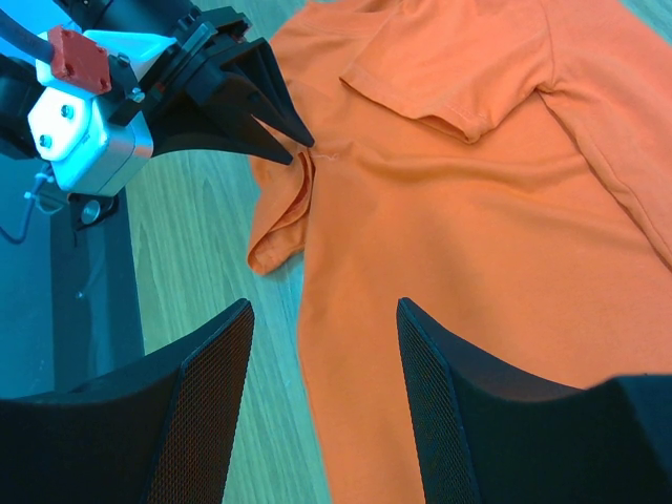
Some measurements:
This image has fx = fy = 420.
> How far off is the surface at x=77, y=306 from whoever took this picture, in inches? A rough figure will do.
About 19 inches
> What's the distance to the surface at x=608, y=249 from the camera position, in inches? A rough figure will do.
About 11 inches
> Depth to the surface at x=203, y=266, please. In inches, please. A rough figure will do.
About 16 inches
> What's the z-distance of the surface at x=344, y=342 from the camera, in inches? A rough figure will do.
About 13 inches
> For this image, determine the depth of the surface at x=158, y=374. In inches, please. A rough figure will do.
About 3 inches
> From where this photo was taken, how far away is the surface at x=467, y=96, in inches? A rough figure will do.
About 13 inches
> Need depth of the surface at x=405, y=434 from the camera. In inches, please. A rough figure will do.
About 12 inches
